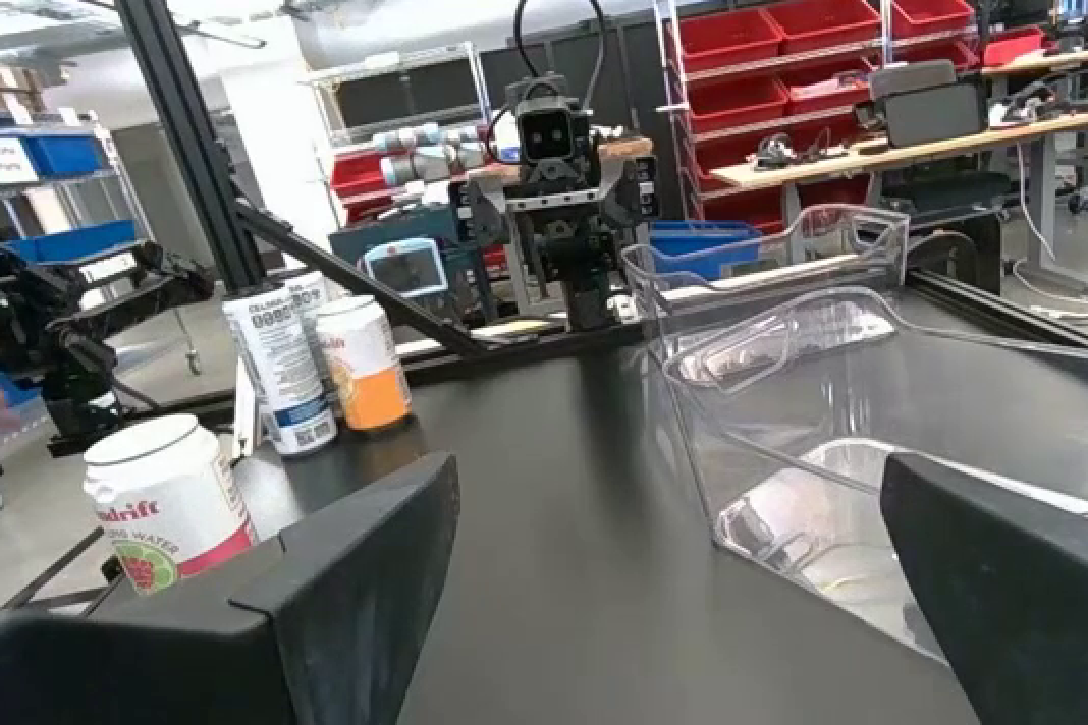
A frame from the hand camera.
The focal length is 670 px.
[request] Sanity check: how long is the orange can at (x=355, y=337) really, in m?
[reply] approximately 0.124m
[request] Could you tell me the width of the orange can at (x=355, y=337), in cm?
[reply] approximately 6.1cm
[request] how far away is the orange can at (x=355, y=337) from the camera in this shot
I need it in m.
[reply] approximately 0.590m
